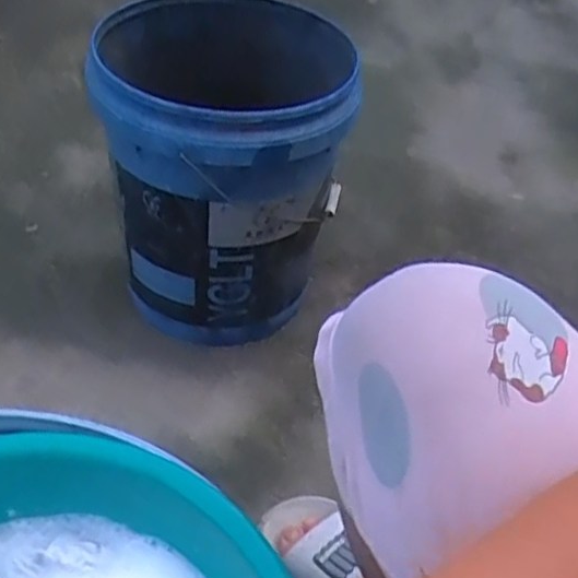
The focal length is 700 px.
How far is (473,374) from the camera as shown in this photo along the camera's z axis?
34.2cm

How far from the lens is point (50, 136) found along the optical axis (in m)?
1.234

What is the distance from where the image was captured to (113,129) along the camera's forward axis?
29.66 inches

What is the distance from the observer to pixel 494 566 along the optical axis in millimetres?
279

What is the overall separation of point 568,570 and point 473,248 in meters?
1.035

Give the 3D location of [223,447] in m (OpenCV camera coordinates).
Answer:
(-0.080, 0.194, 0.865)

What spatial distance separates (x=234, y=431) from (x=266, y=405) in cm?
6.2

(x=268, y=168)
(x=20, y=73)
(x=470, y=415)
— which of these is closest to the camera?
(x=470, y=415)

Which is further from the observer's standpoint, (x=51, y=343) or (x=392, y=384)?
(x=51, y=343)

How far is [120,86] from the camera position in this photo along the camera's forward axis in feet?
2.309

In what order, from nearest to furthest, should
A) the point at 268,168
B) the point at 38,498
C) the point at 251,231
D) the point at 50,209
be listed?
the point at 38,498
the point at 268,168
the point at 251,231
the point at 50,209

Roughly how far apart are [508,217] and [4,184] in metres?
0.870

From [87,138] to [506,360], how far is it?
1.021 meters

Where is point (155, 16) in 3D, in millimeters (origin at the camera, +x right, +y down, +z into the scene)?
(-158, -322, 826)

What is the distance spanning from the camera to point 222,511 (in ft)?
1.486

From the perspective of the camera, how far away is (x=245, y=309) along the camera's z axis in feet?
3.053

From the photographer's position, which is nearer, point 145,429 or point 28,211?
point 145,429

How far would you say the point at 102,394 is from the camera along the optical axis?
879 mm

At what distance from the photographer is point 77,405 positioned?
0.872 metres

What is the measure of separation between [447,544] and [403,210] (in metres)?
0.897

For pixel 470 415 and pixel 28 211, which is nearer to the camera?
pixel 470 415

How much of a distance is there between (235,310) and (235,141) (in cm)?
28.7

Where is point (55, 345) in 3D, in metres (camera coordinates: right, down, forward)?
(-0.314, 0.076, 0.946)
